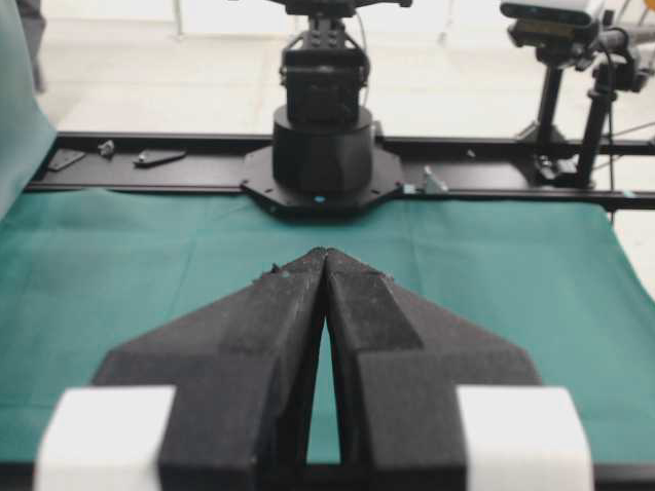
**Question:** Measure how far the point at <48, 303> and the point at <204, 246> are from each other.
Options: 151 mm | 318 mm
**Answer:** 151 mm

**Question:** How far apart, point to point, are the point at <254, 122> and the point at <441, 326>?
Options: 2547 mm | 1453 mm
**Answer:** 2547 mm

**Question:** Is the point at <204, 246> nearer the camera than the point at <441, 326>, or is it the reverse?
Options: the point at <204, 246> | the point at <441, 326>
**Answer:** the point at <441, 326>

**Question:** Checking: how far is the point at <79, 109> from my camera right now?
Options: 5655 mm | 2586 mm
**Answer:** 2586 mm

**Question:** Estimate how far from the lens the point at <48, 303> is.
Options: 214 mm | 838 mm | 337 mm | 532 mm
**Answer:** 532 mm

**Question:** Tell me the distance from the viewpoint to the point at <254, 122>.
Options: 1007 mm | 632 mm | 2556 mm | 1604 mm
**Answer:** 2556 mm

